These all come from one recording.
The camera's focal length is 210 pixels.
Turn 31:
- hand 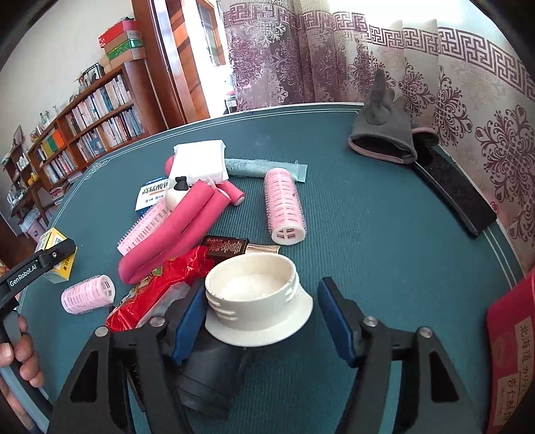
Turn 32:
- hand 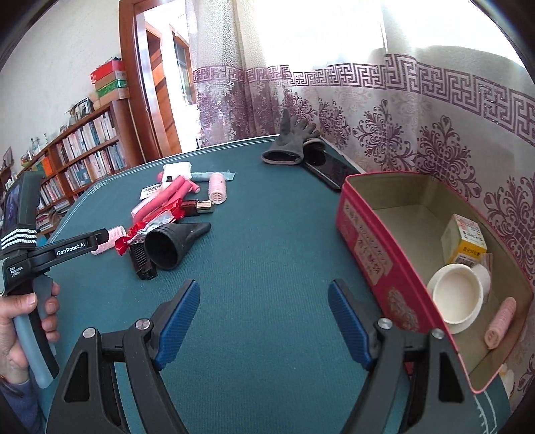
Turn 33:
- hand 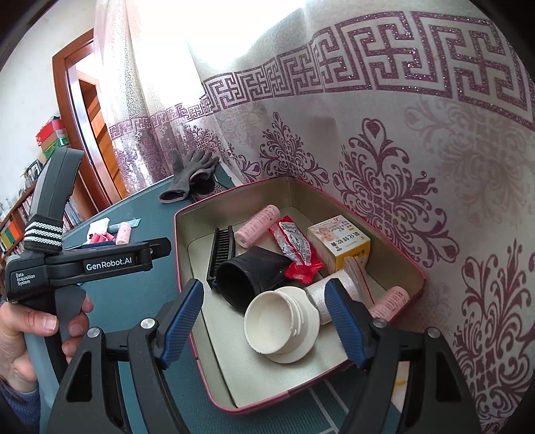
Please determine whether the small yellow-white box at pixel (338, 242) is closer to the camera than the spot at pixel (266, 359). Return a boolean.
False
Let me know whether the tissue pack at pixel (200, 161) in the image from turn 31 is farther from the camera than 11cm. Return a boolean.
True
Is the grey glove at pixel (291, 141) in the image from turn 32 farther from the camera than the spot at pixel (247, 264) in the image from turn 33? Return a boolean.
True
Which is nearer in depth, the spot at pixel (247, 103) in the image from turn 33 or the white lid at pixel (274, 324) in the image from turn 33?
white lid at pixel (274, 324) in the image from turn 33
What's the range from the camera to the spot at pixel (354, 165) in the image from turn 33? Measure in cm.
15.4
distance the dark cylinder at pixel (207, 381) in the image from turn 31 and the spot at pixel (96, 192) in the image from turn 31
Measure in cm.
38.7
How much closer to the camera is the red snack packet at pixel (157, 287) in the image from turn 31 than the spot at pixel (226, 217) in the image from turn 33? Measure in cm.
19.2
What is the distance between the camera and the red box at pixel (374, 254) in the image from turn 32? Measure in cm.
15.9
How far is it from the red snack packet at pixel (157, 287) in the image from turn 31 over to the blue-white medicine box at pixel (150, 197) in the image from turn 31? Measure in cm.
13.5
